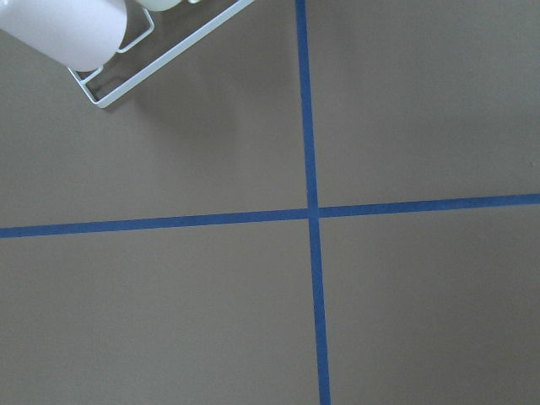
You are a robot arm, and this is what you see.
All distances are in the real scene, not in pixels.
Measured point to point, the point at (86, 279) and the point at (451, 287) are thirty-four centimetres apart.
The distance between the lens and the point at (424, 36) is thirty-seven centimetres.
The estimated depth of the point at (361, 199) from the camera is thirty-seven centimetres.
A straight line from the point at (424, 36) to the point at (513, 12) would be nine centimetres long.
The point at (297, 99) has a depth from the camera of thirty-eight centimetres.
